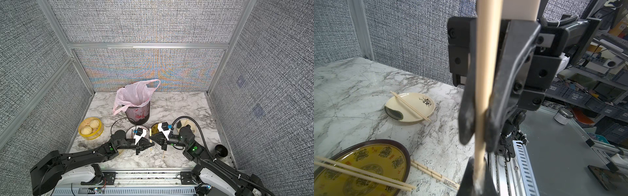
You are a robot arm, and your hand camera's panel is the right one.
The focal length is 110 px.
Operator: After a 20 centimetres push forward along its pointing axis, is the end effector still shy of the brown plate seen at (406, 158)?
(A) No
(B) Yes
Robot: (A)
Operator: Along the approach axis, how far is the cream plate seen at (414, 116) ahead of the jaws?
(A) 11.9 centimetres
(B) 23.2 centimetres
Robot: (B)
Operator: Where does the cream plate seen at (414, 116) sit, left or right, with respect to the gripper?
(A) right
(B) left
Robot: (B)
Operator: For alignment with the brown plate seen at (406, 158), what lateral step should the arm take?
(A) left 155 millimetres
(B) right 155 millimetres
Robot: (A)
